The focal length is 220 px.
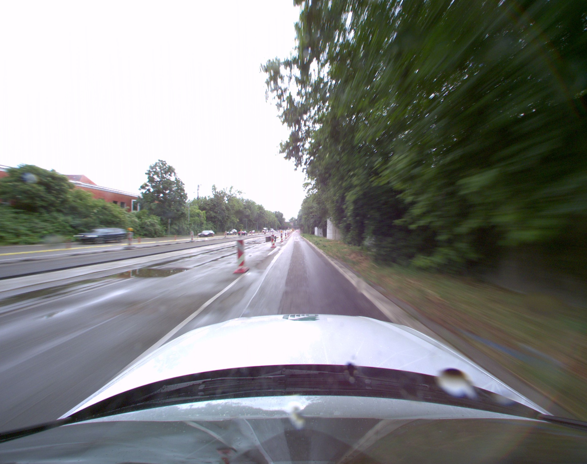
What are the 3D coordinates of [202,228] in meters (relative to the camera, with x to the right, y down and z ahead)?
(-23.34, -0.65, 53.87)

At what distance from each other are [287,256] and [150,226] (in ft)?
106

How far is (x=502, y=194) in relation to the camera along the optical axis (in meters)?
3.89

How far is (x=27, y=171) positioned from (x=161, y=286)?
3195 cm

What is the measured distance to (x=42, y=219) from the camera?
23219 millimetres

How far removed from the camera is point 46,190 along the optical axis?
24155 mm

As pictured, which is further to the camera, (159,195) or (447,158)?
(159,195)

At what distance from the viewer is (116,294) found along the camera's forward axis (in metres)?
5.43

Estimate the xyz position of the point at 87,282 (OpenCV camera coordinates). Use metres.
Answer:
(-6.38, 1.55, 6.66)

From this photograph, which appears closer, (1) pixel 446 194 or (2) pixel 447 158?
(2) pixel 447 158

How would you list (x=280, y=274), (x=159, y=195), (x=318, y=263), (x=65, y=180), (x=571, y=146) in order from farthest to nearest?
1. (x=159, y=195)
2. (x=65, y=180)
3. (x=318, y=263)
4. (x=280, y=274)
5. (x=571, y=146)

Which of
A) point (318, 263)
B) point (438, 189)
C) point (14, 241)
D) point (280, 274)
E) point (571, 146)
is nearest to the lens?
point (571, 146)

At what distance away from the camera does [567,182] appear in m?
2.54

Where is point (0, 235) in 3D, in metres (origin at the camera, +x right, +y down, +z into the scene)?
(-25.33, 0.43, 18.70)

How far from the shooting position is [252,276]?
7.63 meters

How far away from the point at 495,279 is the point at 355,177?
5734mm

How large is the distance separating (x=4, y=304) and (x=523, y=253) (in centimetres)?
1162

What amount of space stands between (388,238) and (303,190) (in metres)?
30.7

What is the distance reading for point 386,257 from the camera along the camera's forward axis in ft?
27.0

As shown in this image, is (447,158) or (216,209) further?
(216,209)

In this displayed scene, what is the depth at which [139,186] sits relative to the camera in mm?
41186

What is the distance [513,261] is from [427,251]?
2666mm

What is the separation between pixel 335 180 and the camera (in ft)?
32.4
